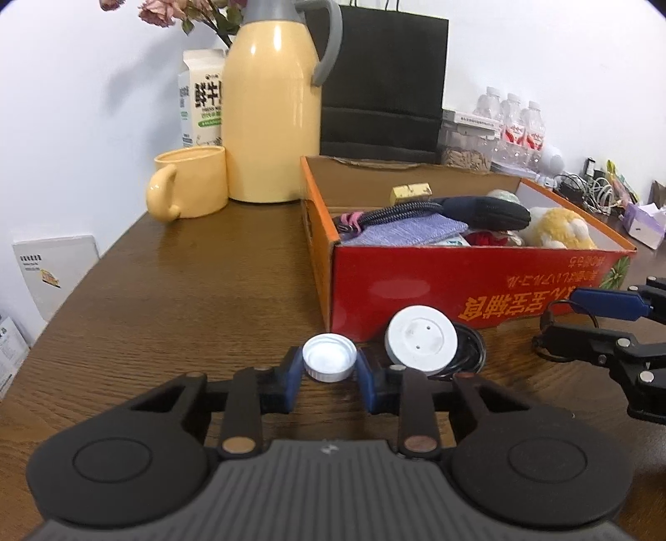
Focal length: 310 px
the yellow mug at [187, 183] z-depth - 33.3 cm
the milk carton at [200, 99] depth estimate - 38.4 cm
closer to camera (the yellow thermos at [271, 112] vs the white bottle cap at [328, 357]) - the white bottle cap
nearest pick (the black paper bag at [383, 83], the surface at [526, 278]) - the surface at [526, 278]
the white bottle cap at [328, 357] to the milk carton at [200, 99] dist - 43.0 cm
the white round puck at [421, 339] distance to camera - 16.2 cm
